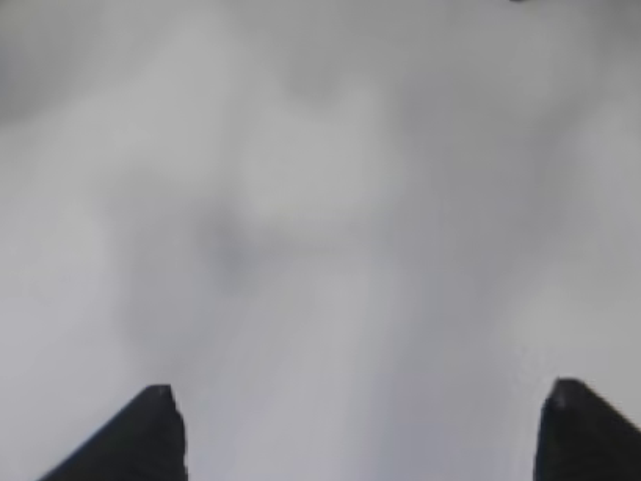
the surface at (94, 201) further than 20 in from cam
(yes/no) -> no
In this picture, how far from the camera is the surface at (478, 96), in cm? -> 27.8 cm
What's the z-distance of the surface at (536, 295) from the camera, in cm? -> 27.3 cm
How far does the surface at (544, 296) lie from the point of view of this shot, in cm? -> 27.3 cm
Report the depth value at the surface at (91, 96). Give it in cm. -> 30.9 cm
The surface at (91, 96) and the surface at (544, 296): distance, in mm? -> 190 mm
